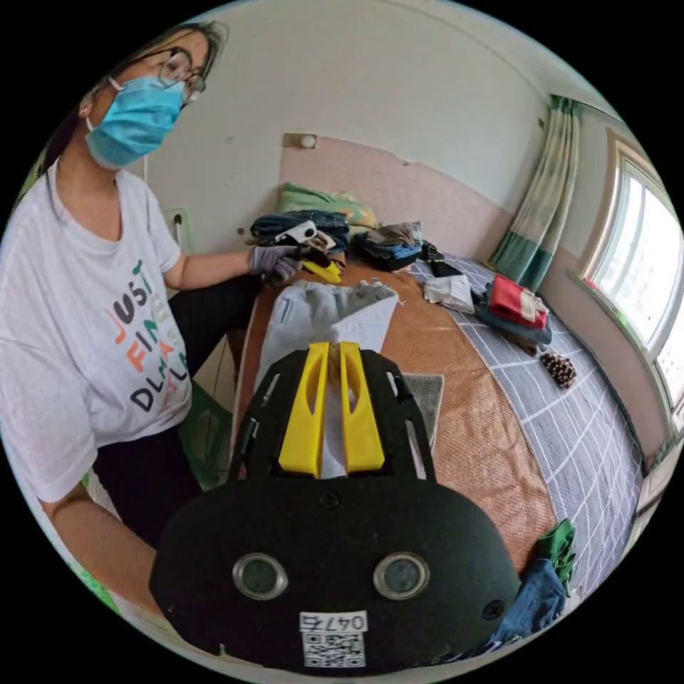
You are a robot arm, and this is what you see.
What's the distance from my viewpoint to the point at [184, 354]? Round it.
42 cm
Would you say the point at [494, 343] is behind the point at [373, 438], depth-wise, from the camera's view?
Yes
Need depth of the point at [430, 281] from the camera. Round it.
79 cm
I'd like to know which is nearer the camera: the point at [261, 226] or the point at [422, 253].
The point at [261, 226]
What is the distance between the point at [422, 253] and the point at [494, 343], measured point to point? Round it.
71 cm
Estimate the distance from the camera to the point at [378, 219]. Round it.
119 cm
